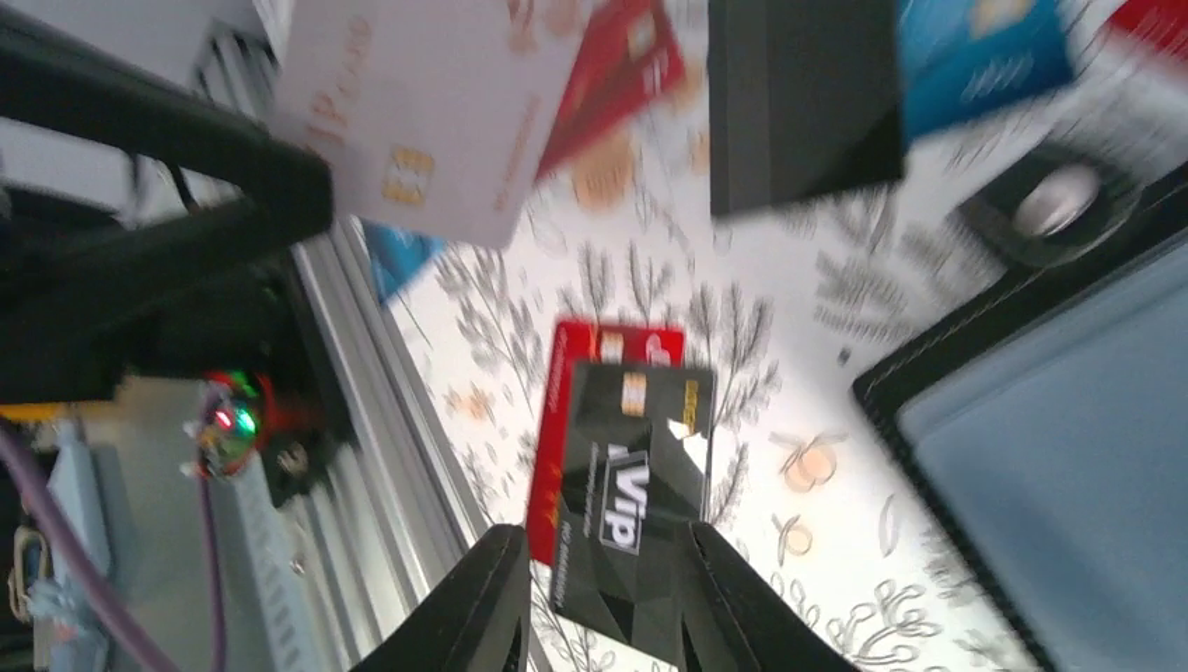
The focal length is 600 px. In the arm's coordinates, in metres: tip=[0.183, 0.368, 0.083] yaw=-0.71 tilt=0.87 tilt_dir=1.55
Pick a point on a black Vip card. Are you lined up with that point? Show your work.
Black Vip card: pixel (640, 406)
Spot straight below the gripper: (793, 515)
Error right in the picture ≈ -0.046 m
Error up in the picture ≈ 0.030 m
Picture right, in the arm's axes = (cos(yaw), sin(yaw)) = (cos(-0.71), sin(-0.71)) = (0.758, -0.652)
Picture up, in the arm's axes = (-sin(yaw), cos(yaw)) = (0.652, 0.758)
Move = error right · picture right + error up · picture up = -0.046 · (0.758, -0.652) + 0.030 · (0.652, 0.758) = (-0.015, 0.053) m
New position = tip + move = (0.183, 0.368) + (-0.015, 0.053) = (0.168, 0.421) m
Length of the move = √((-0.015)² + 0.053²) = 0.055 m
Lined up (within 0.02 m)? 0.055 ≥ 0.02, so no
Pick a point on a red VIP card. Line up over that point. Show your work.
Red VIP card: pixel (587, 342)
Spot straight below the gripper: (793, 515)
Error right in the picture ≈ -0.068 m
Error up in the picture ≈ 0.054 m
Picture right, in the arm's axes = (cos(yaw), sin(yaw)) = (cos(-0.71), sin(-0.71)) = (0.758, -0.652)
Picture up, in the arm's axes = (-sin(yaw), cos(yaw)) = (0.652, 0.758)
Move = error right · picture right + error up · picture up = -0.068 · (0.758, -0.652) + 0.054 · (0.652, 0.758) = (-0.016, 0.085) m
New position = tip + move = (0.183, 0.368) + (-0.016, 0.085) = (0.167, 0.453) m
Length of the move = √((-0.016)² + 0.085²) = 0.086 m
Lined up before moving (within 0.02 m)? 0.086 ≥ 0.02, so no
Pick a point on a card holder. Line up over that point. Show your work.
Card holder: pixel (1024, 412)
Spot straight below the gripper: (793, 515)
Error right in the picture ≈ 0.053 m
Error up in the picture ≈ 0.023 m
Picture right, in the arm's axes = (cos(yaw), sin(yaw)) = (cos(-0.71), sin(-0.71)) = (0.758, -0.652)
Picture up, in the arm's axes = (-sin(yaw), cos(yaw)) = (0.652, 0.758)
Move = error right · picture right + error up · picture up = 0.053 · (0.758, -0.652) + 0.023 · (0.652, 0.758) = (0.055, -0.017) m
New position = tip + move = (0.183, 0.368) + (0.055, -0.017) = (0.238, 0.351) m
Length of the move = √(0.055² + (-0.017)²) = 0.058 m
Lined up before moving (within 0.02 m)? 0.058 ≥ 0.02, so no
